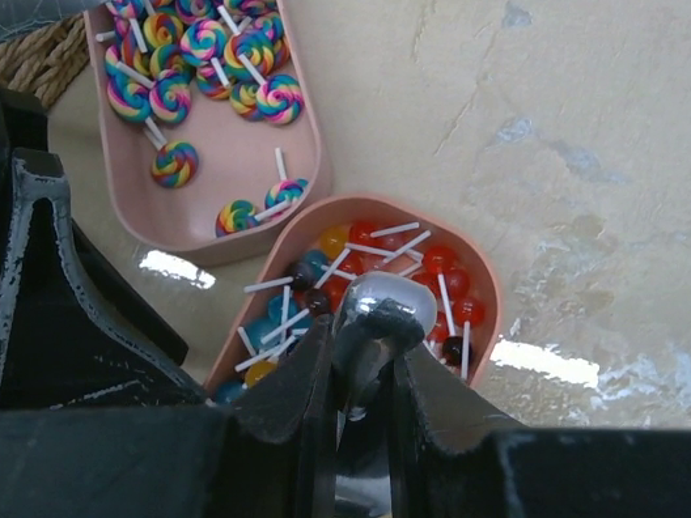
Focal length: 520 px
Operator: What's the camera depth reading for the spot at x=539, y=347?
Robot: 9.5 inches
Operator: What's the camera depth reading for the spot at x=367, y=175?
Robot: 10.7 inches
Operator: What's the camera depth reading for the spot at x=134, y=206?
Robot: 9.9 inches
Operator: What's the camera depth reading for the spot at x=39, y=140?
Robot: 6.2 inches
